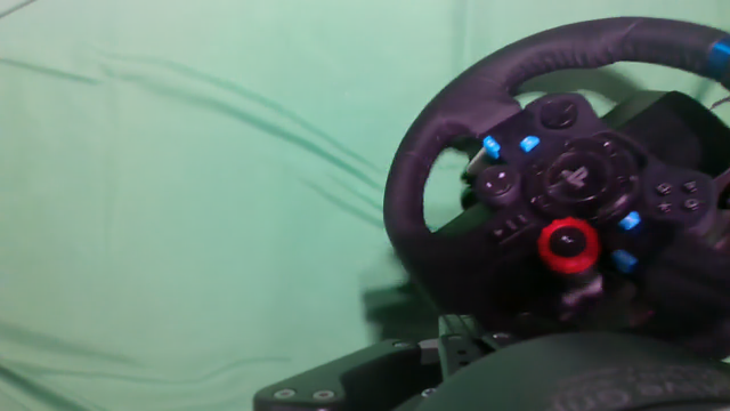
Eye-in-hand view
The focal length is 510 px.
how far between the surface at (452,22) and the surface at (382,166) approx. 151 mm
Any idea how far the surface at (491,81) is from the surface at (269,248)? approx. 264 mm
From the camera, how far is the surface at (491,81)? approx. 412 mm
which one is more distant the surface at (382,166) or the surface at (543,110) the surface at (382,166)
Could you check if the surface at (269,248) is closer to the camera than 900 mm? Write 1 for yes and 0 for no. 1
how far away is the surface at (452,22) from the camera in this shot approx. 492 mm
